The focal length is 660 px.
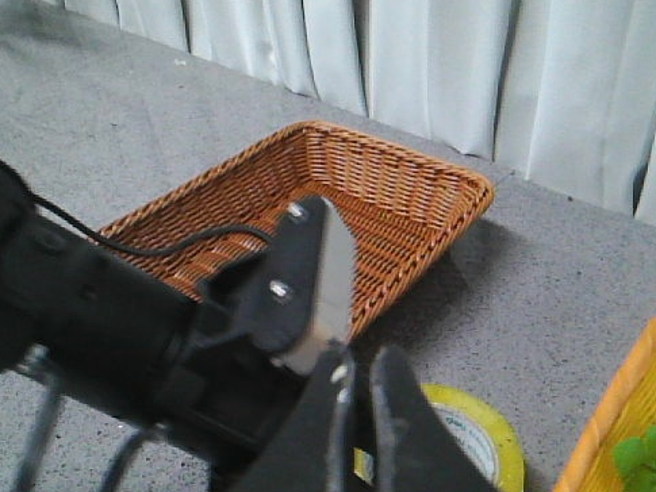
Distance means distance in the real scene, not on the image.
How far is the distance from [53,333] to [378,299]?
0.887ft

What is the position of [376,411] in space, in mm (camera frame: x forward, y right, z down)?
(90, 7, 22)

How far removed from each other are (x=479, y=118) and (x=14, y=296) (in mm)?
573

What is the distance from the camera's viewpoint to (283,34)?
83.9 centimetres

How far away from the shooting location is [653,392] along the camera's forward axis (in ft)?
1.38

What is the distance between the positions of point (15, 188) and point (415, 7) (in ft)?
1.74

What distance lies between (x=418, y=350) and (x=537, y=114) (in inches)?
11.13

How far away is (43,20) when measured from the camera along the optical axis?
116.9 cm

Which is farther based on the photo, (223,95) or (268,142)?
(223,95)

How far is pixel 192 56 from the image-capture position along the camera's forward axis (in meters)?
1.02

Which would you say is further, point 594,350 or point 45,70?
point 45,70

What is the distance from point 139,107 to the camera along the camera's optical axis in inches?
34.89

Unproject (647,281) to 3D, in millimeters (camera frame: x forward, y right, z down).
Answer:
(569, 277, 31)

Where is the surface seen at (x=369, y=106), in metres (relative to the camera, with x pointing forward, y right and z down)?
(0.825, 0.053, -0.176)

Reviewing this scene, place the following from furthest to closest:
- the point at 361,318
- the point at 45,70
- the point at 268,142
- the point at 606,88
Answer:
the point at 45,70
the point at 268,142
the point at 606,88
the point at 361,318

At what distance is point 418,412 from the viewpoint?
0.291ft

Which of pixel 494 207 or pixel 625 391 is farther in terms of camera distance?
pixel 494 207

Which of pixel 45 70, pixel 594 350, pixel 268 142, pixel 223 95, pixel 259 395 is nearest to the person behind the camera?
pixel 259 395

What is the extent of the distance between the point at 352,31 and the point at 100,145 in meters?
0.33

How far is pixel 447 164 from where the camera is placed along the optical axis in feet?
1.98

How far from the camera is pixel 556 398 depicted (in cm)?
48.0

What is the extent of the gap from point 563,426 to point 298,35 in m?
0.57

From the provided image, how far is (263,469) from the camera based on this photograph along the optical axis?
0.258 ft
